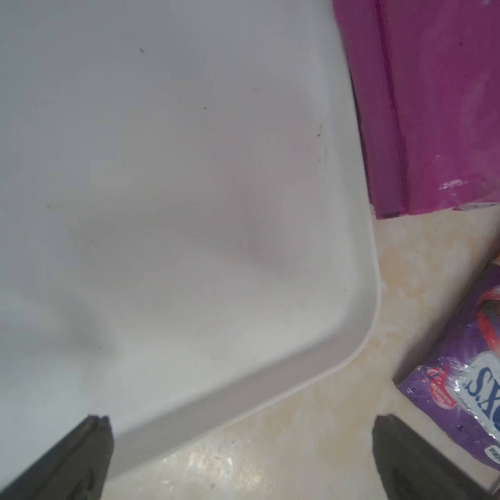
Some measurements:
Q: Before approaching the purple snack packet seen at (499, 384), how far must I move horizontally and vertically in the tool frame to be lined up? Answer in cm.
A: right by 16.5, down by 5.3
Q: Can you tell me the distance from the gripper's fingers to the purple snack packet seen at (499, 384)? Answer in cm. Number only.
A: 18.2
